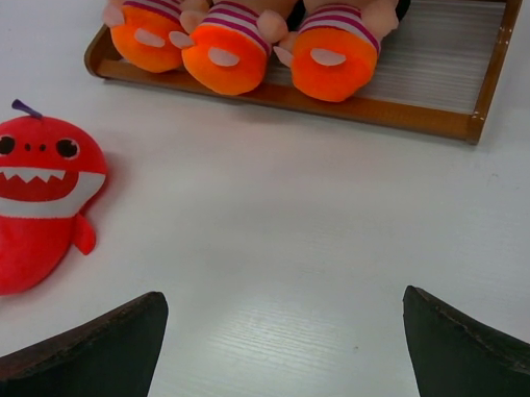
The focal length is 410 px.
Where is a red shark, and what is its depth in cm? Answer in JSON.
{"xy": [38, 169], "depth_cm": 40.8}
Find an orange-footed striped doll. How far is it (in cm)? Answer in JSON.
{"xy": [331, 54], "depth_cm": 34.3}
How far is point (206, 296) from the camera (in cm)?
39.5
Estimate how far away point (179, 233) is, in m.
0.429
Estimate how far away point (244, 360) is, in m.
0.362
